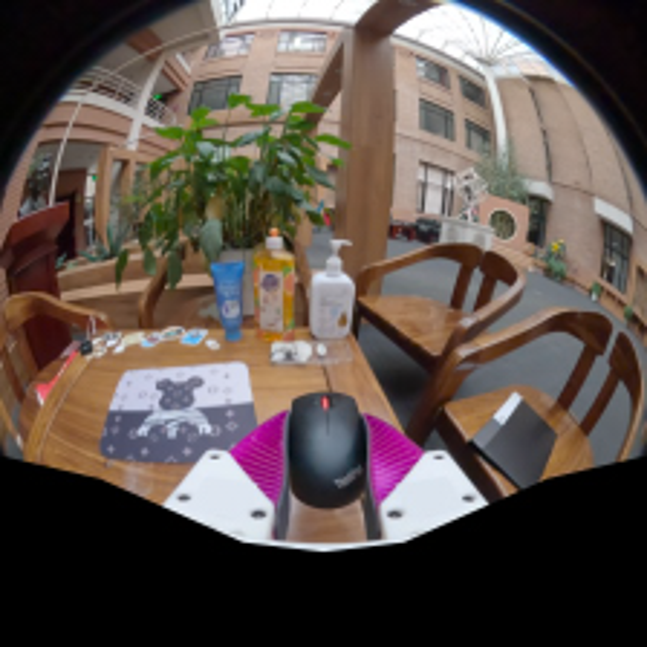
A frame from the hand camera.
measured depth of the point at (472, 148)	554 centimetres
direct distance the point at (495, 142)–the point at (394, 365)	847 centimetres
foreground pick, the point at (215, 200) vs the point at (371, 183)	The point at (215, 200)
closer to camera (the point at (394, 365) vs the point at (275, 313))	The point at (275, 313)
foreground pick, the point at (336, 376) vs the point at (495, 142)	The point at (336, 376)
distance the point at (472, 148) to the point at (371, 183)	777 centimetres
